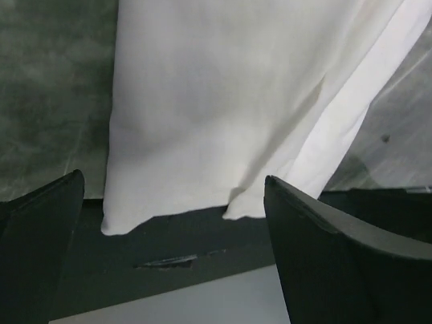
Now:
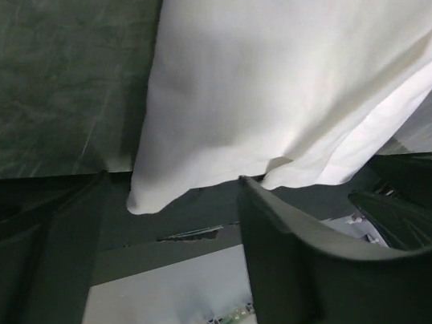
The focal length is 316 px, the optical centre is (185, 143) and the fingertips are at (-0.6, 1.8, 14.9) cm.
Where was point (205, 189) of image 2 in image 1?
[172, 218]
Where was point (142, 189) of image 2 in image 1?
[111, 212]
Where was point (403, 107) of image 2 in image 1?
[336, 142]
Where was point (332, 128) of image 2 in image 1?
[270, 159]
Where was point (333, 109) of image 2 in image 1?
[269, 143]
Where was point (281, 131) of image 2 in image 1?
[231, 163]
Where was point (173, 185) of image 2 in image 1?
[140, 208]
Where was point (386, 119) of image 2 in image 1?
[325, 152]
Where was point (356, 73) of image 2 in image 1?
[280, 113]
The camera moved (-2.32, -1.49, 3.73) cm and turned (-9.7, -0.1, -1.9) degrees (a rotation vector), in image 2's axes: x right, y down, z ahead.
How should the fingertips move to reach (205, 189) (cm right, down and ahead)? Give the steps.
In image 1: (172, 218)
Lens distortion: small
Without the rotation = (172, 218) rotated by (9.7, 0.1, 1.9) degrees = (171, 163)
Disparity in x = 171 - 205 = -34 px
Pixels from centre = 171 - 185 = -14 px
Depth = (focal length * move right - pixels from centre * move ahead) / disparity = (316 * (-2.32) - (-14) * 3.73) / (-34) = (-733.12 - (-52.22)) / (-34) = -680.9 / (-34) = 20.0 cm
Right of the camera = (x - centre x) * depth / focal length = (205 - 185) * 20.0 / 316 = 1.3 cm
Down from the camera = (y - centre y) * depth / focal length = (189 - 143) * 20.0 / 316 = 2.9 cm
Offset = (right, down, depth) - fingertips = (1.3, 2.9, 20.0) - (-0.6, 1.8, 14.9) = (1.9, 1.1, 5.1) cm
Between the fingers? no
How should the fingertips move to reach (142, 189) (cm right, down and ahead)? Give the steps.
In image 1: (111, 212)
Lens distortion: small
Without the rotation = (111, 212) rotated by (9.7, 0.1, 1.9) degrees = (112, 155)
Disparity in y = 155 - 189 = -34 px
Pixels from centre = 155 - 143 = 12 px
Depth = (focal length * move down - pixels from centre * move ahead) / disparity = (316 * (-1.49) - 12 * 3.73) / (-34) = (-470.84 - 44.76) / (-34) = -515.6 / (-34) = 15.2 cm
Right of the camera = (x - centre x) * depth / focal length = (142 - 185) * 15.2 / 316 = -2.1 cm
Down from the camera = (y - centre y) * depth / focal length = (189 - 143) * 15.2 / 316 = 2.2 cm
Offset = (right, down, depth) - fingertips = (-2.1, 2.2, 15.2) - (-0.6, 1.8, 14.9) = (-1.5, 0.4, 0.3) cm
Between the fingers? yes
